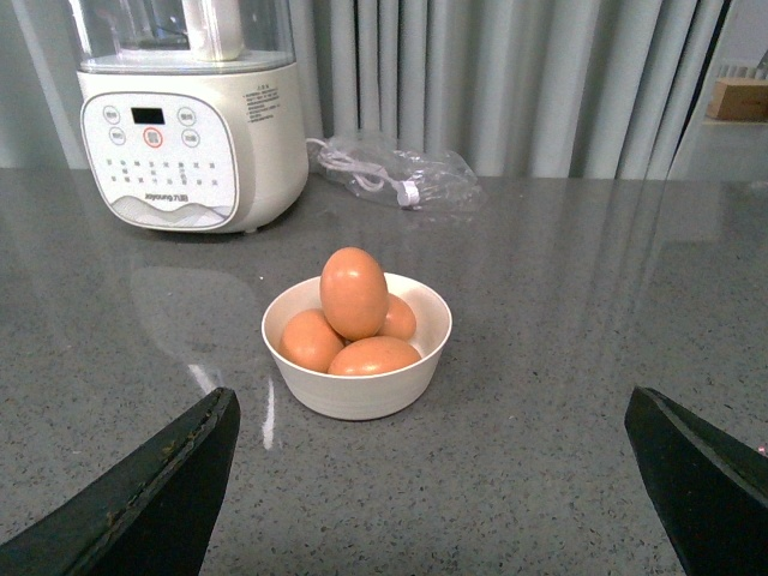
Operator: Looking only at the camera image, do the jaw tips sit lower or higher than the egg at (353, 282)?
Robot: lower
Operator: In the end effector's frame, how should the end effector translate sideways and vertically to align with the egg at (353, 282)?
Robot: left: 1.1 in, then down: 2.7 in
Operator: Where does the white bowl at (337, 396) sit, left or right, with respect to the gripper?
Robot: left
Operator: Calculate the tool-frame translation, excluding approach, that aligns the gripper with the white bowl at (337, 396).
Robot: left: 1.4 in, then down: 4.5 in
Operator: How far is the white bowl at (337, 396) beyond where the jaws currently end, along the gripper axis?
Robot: 5.0 in
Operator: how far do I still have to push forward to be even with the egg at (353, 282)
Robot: 6.9 in
